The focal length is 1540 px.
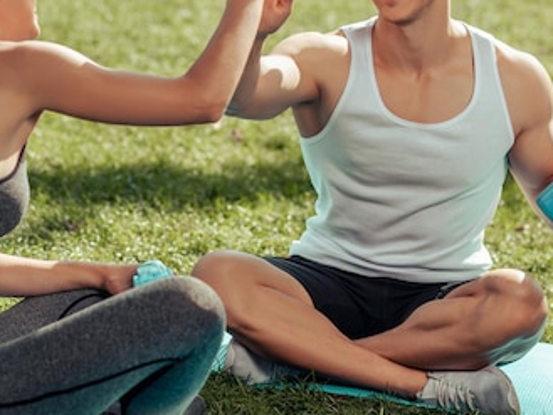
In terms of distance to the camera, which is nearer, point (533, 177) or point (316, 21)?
point (533, 177)

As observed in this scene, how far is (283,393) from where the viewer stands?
4515 millimetres

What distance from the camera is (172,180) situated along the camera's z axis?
266 inches

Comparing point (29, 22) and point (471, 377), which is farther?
point (471, 377)

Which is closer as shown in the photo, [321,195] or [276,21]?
[276,21]

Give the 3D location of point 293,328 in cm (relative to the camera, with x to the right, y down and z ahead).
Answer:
(5, 35, 447)

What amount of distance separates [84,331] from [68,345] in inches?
1.9

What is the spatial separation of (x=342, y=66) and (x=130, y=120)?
1.26 m

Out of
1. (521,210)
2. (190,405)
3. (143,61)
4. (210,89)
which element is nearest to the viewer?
(210,89)

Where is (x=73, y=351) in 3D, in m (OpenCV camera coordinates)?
(-0.45, 0.32, 3.41)

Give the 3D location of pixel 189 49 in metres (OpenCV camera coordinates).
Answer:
(-0.54, -0.97, 9.38)

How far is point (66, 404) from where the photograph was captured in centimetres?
343

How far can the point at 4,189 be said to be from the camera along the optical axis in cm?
354

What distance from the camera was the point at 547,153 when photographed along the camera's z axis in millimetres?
4698

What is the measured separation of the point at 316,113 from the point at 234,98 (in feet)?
1.59

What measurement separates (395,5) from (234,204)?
7.13 ft

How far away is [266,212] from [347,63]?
186 centimetres

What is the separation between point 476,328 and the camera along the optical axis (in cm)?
446

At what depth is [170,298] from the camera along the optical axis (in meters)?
3.47

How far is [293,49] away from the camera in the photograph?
4597 millimetres

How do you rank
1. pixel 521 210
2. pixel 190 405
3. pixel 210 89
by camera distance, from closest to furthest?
pixel 210 89 < pixel 190 405 < pixel 521 210

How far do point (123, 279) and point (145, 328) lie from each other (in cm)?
63

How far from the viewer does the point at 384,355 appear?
4560mm
